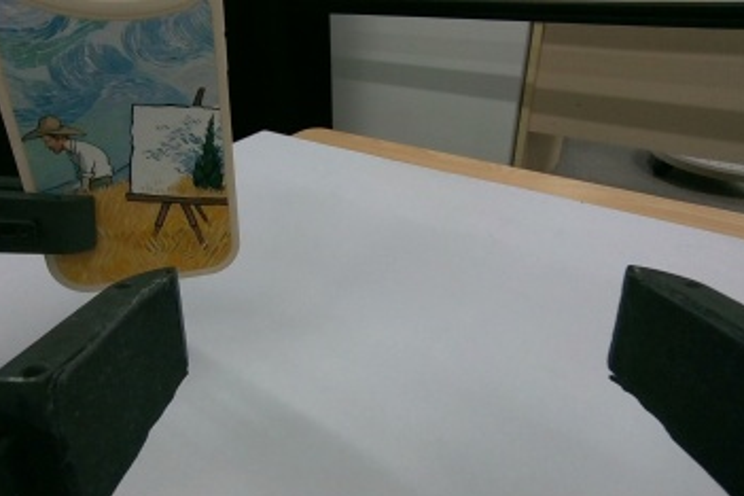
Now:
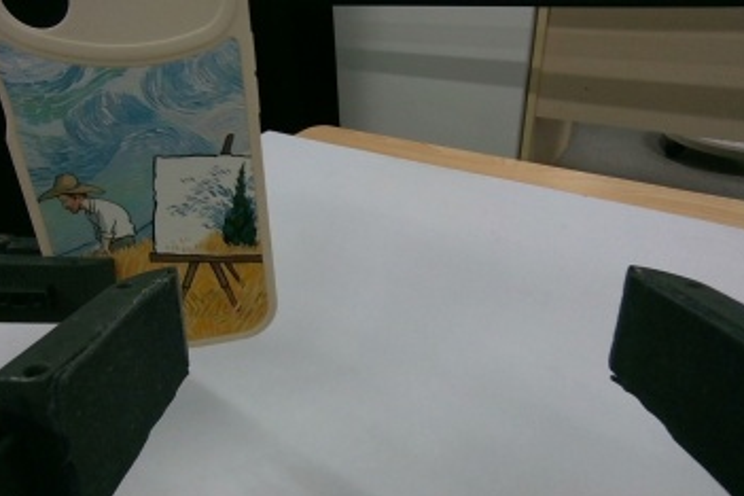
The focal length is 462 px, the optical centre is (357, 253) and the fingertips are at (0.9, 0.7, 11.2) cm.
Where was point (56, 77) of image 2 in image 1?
[41, 25]
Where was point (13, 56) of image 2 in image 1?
[1, 2]
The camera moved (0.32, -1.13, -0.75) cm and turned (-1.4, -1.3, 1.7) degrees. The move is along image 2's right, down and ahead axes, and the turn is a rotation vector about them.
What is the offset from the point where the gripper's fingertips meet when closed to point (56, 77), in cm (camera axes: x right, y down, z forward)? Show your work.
In image 1: (41, 25)
Lens distortion: small
Without the rotation = (41, 25) rotated by (1.4, 1.3, -1.7) degrees = (46, 24)
Disparity in y = 24 − 77 = -53 px
Pixels from centre = 24 − 253 = -229 px
Depth = (focal length × move down − pixels from centre × move ahead) / disparity = (462 × (-1.13) − (-229) × (-0.75)) / (-53) = (-522.06 − 171.75) / (-53) = -693.81 / (-53) = 13.1 cm
Right of the camera = (x − centre x) × depth / focal length = (56 − 357) × 13.1 / 462 = -8.5 cm
Down from the camera = (y − centre y) × depth / focal length = (77 − 253) × 13.1 / 462 = -5.0 cm
From the fingertips = (right, down, depth) − fingertips = (-8.5, -5.0, 13.1) − (0.9, 0.7, 11.2) = (-9.4, -5.7, 1.9) cm
If I closed now, would that point be between the fingertips? no
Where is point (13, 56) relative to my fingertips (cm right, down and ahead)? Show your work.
In image 1: (1, 2)
Lens distortion: small
Without the rotation = (1, 2) rotated by (1.4, 1.3, -1.7) degrees = (5, 2)
Disparity in y = 2 − 56 = -54 px
Pixels from centre = 2 − 253 = -251 px
Depth = (focal length × move down − pixels from centre × move ahead) / disparity = (462 × (-1.13) − (-251) × (-0.75)) / (-54) = (-522.06 − 188.25) / (-54) = -710.31 / (-54) = 13.2 cm
Right of the camera = (x − centre x) × depth / focal length = (13 − 357) × 13.2 / 462 = -9.8 cm
Down from the camera = (y − centre y) × depth / focal length = (56 − 253) × 13.2 / 462 = -5.6 cm
From the fingertips = (right, down, depth) − fingertips = (-9.8, -5.6, 13.2) − (0.9, 0.7, 11.2) = (-10.7, -6.3, 2.0) cm
If I closed now, would that point be between the fingertips? no
